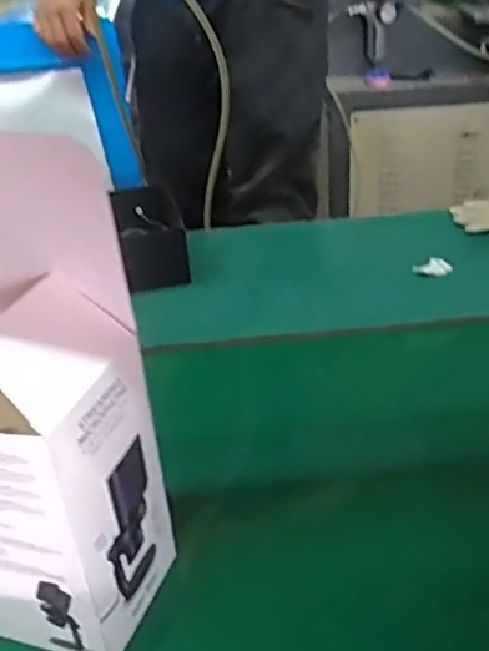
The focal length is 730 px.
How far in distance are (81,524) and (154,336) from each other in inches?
22.90

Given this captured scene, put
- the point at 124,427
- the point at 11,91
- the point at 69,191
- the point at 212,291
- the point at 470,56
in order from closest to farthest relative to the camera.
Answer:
the point at 69,191 → the point at 124,427 → the point at 212,291 → the point at 11,91 → the point at 470,56

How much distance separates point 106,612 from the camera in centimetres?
52.5

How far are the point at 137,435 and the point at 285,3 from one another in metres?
0.867

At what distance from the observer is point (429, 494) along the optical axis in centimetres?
67.8

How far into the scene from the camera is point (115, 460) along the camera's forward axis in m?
0.504

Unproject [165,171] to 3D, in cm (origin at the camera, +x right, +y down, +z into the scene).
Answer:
(-15.1, -29.5, 144.2)

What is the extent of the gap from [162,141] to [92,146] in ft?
0.443

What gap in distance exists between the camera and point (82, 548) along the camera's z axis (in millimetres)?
478

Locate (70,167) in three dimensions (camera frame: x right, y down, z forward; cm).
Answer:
(-10.4, -9.4, 45.4)

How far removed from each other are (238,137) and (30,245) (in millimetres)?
786

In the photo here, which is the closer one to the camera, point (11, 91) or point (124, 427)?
point (124, 427)

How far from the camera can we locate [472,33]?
201.9 centimetres

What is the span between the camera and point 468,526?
65.3 centimetres

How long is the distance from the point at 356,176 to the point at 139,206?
103.2 centimetres

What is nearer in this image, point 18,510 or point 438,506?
point 18,510

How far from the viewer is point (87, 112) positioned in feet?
4.526

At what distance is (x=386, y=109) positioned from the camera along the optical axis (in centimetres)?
210.2

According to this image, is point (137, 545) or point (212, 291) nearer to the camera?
point (137, 545)

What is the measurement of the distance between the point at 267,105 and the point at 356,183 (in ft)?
3.104

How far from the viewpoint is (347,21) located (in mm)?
1977

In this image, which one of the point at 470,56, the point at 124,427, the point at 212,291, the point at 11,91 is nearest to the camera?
the point at 124,427

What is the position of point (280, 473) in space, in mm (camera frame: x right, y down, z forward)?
(38, 157, 766)
